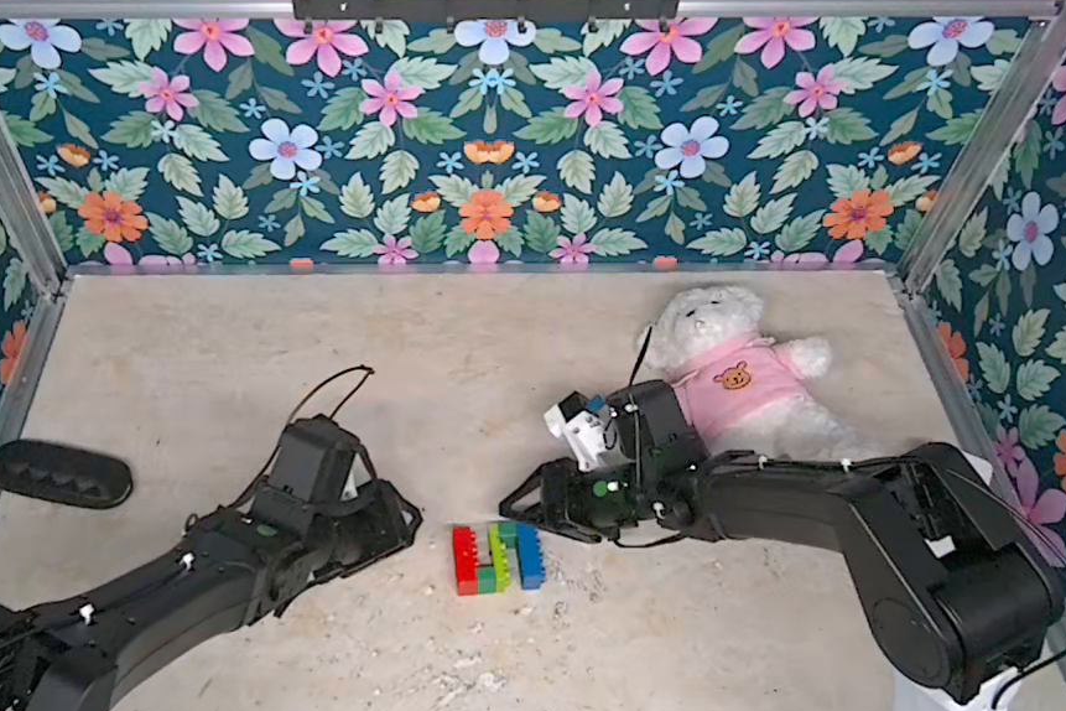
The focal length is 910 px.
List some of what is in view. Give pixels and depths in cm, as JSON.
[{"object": "black oval case", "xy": [39, 470], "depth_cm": 98.8}, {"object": "black hook rail", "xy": [524, 6], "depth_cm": 93.6}]
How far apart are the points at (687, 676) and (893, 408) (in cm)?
46.1
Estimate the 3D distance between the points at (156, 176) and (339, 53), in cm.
29.5
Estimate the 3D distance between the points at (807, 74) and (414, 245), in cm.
52.4
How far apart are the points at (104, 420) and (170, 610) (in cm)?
58.3
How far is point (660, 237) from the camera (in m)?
1.226
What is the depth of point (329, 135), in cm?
110.5
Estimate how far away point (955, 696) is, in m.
0.537
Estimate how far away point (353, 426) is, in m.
1.060
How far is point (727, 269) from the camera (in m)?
1.256
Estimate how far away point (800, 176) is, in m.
1.156
